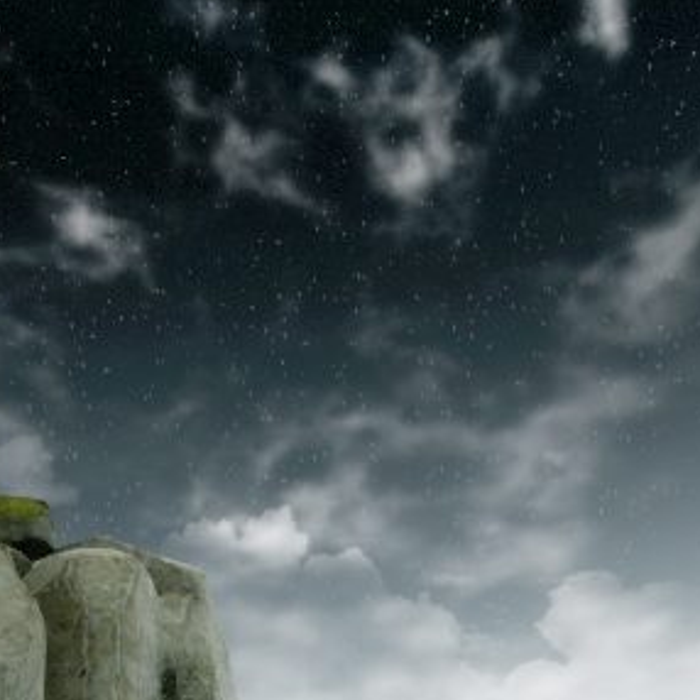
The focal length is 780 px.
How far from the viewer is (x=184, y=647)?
16.6 meters

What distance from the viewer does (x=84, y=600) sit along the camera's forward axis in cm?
1356

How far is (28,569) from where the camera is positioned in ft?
50.7

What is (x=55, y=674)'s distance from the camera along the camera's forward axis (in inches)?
506

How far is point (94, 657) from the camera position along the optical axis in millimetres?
13087

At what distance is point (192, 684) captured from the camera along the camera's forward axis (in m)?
15.5

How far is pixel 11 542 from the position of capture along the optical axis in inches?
797

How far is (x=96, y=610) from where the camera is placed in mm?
13510
